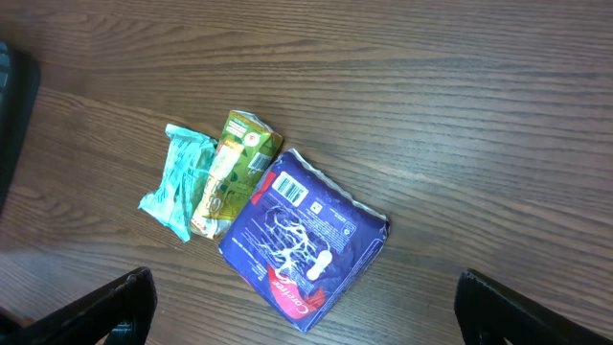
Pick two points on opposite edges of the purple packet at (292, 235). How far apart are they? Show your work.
True size ~ 12.2 cm
Edge pixels: (248, 202), (353, 281)
Size in pixels = sqrt((353 - 248)**2 + (281 - 202)**2) = 131 px
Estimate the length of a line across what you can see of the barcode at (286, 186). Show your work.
True size ~ 3.1 cm
Edge pixels: (277, 178), (302, 199)
Size in pixels = sqrt((302 - 277)**2 + (199 - 178)**2) = 33 px
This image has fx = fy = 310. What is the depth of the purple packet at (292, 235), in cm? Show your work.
Depth = focal length * true size / size in pixels = 310 * 12.2 / 131 = 28.9 cm
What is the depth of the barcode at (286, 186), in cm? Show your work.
Depth = focal length * true size / size in pixels = 310 * 3.1 / 33 = 29.1 cm
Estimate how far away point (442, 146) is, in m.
0.302
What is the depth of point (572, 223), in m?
0.266
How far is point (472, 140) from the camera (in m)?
0.294
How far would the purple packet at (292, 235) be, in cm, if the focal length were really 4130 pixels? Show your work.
Depth = focal length * true size / size in pixels = 4130 * 12.2 / 131 = 384.6 cm
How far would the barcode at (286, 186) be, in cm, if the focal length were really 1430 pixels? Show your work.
Depth = focal length * true size / size in pixels = 1430 * 3.1 / 33 = 134.3 cm
